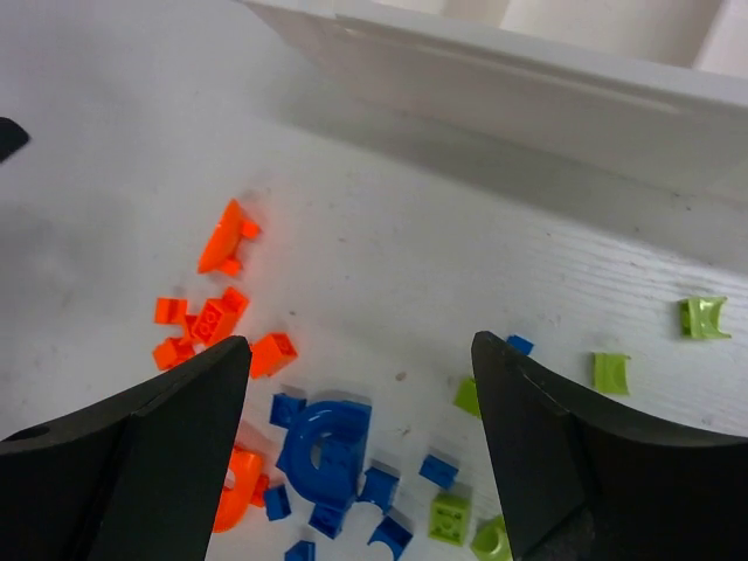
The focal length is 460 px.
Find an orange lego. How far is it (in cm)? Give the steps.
Position in the image: (274, 351)
Edge pixels: (259, 340), (278, 371)
Span in pixels = √((278 − 259)² + (371 − 340)²) = 36 px
Actual span ≈ 1.9 cm
Depth = focal length × actual span ÷ span in pixels = 460 × 1.9 ÷ 36 = 24.3 cm
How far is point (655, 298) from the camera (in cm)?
19.4
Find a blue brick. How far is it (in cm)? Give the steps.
Position in the image: (276, 497)
Edge pixels: (273, 488), (280, 517)
Span in pixels = √((280 − 273)² + (517 − 488)²) = 30 px
Actual span ≈ 1.5 cm
Depth = focal length × actual span ÷ span in pixels = 460 × 1.5 ÷ 30 = 23.0 cm
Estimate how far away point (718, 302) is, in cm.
17.6
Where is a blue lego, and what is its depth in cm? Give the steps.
Position in the image: (442, 473)
Edge pixels: (422, 464), (454, 480)
Span in pixels = √((454 − 422)² + (480 − 464)²) = 36 px
Actual span ≈ 1.6 cm
Depth = focal length × actual span ÷ span in pixels = 460 × 1.6 ÷ 36 = 20.4 cm
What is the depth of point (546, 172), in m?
0.21
